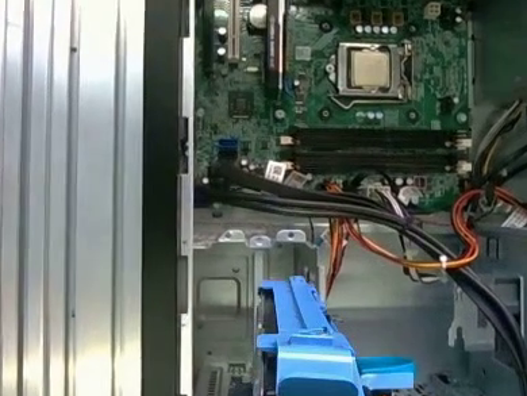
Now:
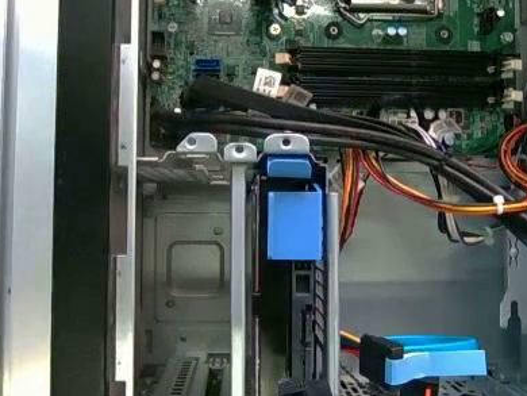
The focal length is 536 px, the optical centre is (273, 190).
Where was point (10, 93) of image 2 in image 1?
[72, 161]
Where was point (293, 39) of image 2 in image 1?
[294, 121]
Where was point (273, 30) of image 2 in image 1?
[278, 114]
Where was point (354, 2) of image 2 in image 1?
[342, 91]
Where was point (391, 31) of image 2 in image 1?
[370, 114]
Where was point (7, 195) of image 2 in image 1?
[71, 241]
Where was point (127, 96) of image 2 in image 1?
[187, 209]
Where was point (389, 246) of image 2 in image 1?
[368, 280]
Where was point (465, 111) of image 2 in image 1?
[428, 177]
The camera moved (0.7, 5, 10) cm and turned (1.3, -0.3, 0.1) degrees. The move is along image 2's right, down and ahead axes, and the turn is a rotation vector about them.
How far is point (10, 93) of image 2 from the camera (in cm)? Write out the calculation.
Same point in image 1: (72, 161)
Lens distortion: small
Without the rotation = (72, 161) rotated by (-1.3, 0.3, -0.1) degrees = (75, 174)
Parallax in y = 174 - 93 = 81 px
Pixels from centre = 174 - 190 = -16 px
Depth = (focal length * move down - pixels from centre * move ahead) / parallax = (536 * 5 - (-16) * 10) / 81 = (2680 - (-160)) / 81 = 2840 / 81 = 35.1 cm
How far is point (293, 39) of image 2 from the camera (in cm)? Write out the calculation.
Same point in image 1: (294, 121)
Lens distortion: small
Without the rotation = (294, 121) rotated by (-1.3, 0.3, -0.1) degrees = (297, 133)
Parallax in y = 133 - 39 = 94 px
Pixels from centre = 133 - 190 = -57 px
Depth = (focal length * move down - pixels from centre * move ahead) / parallax = (536 * 5 - (-57) * 10) / 94 = (2680 - (-570)) / 94 = 3250 / 94 = 34.6 cm
